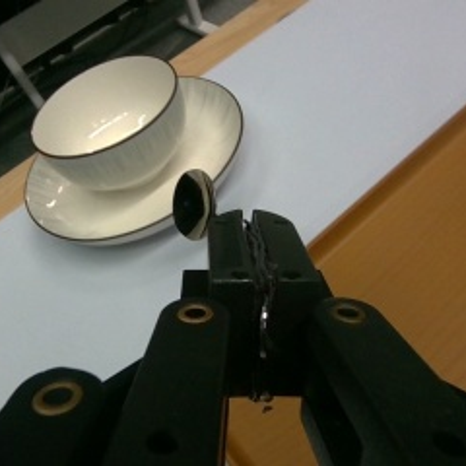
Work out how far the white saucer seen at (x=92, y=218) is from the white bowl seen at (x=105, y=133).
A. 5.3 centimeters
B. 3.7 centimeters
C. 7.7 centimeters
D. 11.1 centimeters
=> C.
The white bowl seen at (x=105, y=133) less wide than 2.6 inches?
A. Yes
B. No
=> B.
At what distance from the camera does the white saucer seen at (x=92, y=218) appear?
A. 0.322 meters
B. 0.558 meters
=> A.
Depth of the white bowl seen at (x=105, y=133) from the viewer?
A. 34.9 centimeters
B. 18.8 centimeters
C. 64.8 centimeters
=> A.
